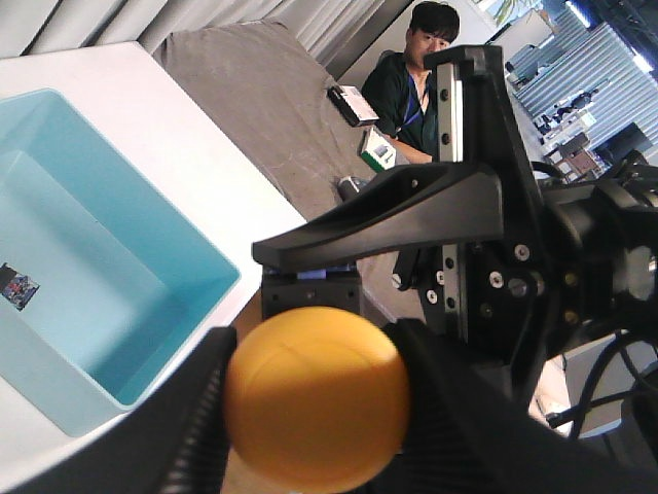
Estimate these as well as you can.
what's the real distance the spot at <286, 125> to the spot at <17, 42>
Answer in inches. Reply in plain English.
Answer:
The vector from the spot at <286, 125> to the spot at <17, 42> has a length of 24.0 in.
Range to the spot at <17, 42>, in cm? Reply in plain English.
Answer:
From where the picture was taken, the spot at <17, 42> is about 70.1 cm away.
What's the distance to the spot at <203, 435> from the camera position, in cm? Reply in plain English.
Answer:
Along the camera's viewing axis, the spot at <203, 435> is 8.7 cm out.
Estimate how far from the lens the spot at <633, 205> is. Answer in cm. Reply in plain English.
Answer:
The spot at <633, 205> has a depth from the camera of 19.6 cm.
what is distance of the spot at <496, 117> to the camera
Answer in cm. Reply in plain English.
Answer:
The distance from the camera to the spot at <496, 117> is 17.4 cm.
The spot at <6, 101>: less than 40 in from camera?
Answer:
Yes
